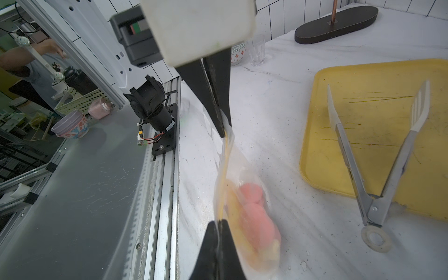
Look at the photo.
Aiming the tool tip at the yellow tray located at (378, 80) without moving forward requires 33.4 centimeters right and 4.7 centimeters up.
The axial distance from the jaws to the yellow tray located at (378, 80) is 28.5 centimeters.
